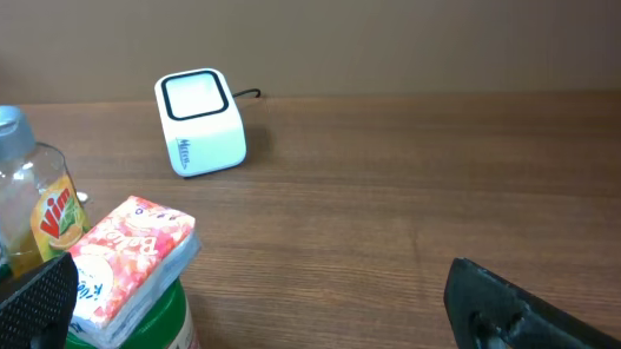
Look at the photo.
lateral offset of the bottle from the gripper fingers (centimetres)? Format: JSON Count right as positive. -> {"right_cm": -14.6}
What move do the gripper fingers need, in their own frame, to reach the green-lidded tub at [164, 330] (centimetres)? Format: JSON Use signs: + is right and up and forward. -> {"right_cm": -4.9, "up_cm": -9.8, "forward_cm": 6.1}
